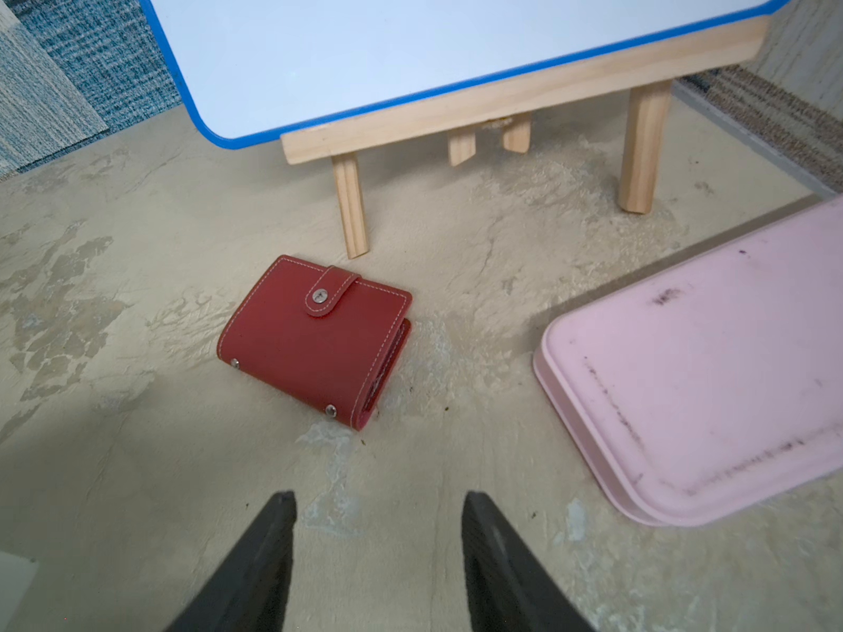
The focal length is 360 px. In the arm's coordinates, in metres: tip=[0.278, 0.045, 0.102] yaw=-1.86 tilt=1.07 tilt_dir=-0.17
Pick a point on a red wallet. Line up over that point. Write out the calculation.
Red wallet: pixel (316, 338)
Spot straight below the gripper: (421, 538)
Error right in the picture ~ -0.054 m
Error up in the picture ~ 0.094 m
Picture right, in the arm's axes = (cos(yaw), sin(yaw)) = (cos(-1.86), sin(-1.86)) = (-0.285, -0.958)
Picture up, in the arm's axes = (-sin(yaw), cos(yaw)) = (0.958, -0.285)
Move = error right * picture right + error up * picture up = -0.054 * (-0.285, -0.958) + 0.094 * (0.958, -0.285) = (0.105, 0.025) m
Target = tip + move = (0.278, 0.045) + (0.105, 0.025) = (0.383, 0.070) m
Length of the move = sqrt(0.105**2 + 0.025**2) = 0.108 m
Lined up already (within 0.02 m)? 0.108 >= 0.02, so no
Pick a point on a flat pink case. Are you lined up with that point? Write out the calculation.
Flat pink case: pixel (732, 356)
Spot straight below the gripper: (421, 538)
Error right in the picture ~ 0.139 m
Error up in the picture ~ 0.059 m
Picture right, in the arm's axes = (cos(yaw), sin(yaw)) = (cos(-1.86), sin(-1.86)) = (-0.285, -0.958)
Picture up, in the arm's axes = (-sin(yaw), cos(yaw)) = (0.958, -0.285)
Move = error right * picture right + error up * picture up = 0.139 * (-0.285, -0.958) + 0.059 * (0.958, -0.285) = (0.017, -0.150) m
Target = tip + move = (0.278, 0.045) + (0.017, -0.150) = (0.295, -0.105) m
Length of the move = sqrt(0.017**2 + (-0.150)**2) = 0.151 m
Lined up (within 0.02 m)? 0.151 >= 0.02, so no
